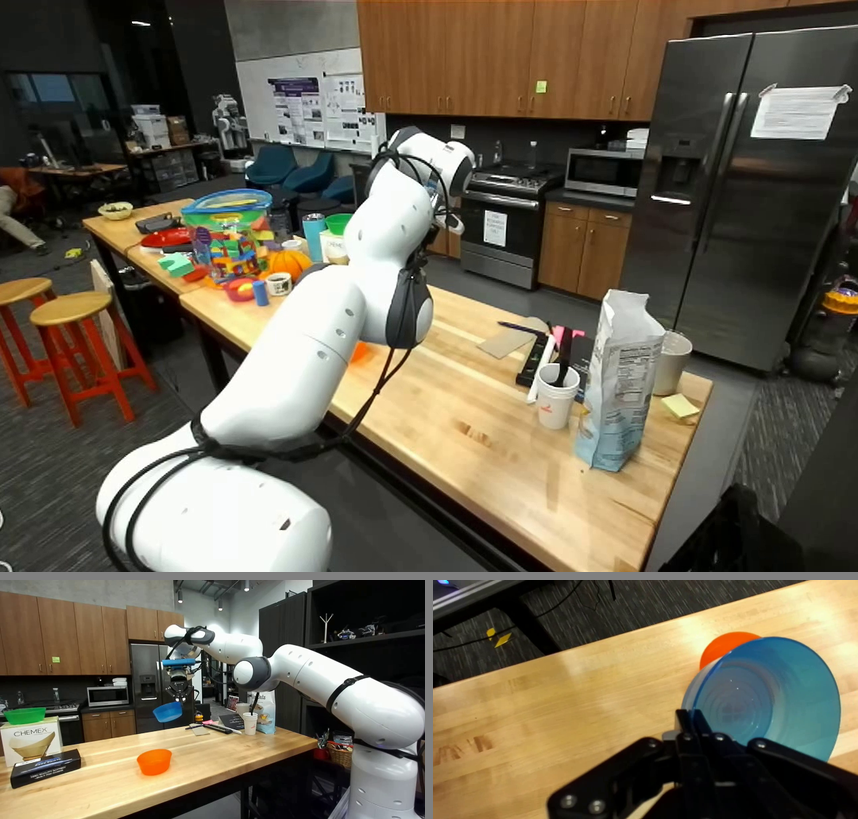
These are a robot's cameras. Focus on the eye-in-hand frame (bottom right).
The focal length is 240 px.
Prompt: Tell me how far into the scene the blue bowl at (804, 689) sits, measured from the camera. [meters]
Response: 0.189 m

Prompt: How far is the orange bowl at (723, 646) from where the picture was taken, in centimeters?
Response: 38.2 cm

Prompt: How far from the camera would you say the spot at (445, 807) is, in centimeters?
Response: 35.6 cm

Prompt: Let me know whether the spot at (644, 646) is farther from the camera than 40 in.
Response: no

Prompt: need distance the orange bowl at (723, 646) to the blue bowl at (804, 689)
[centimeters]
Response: 20.7 cm

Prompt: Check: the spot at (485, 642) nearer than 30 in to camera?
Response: no

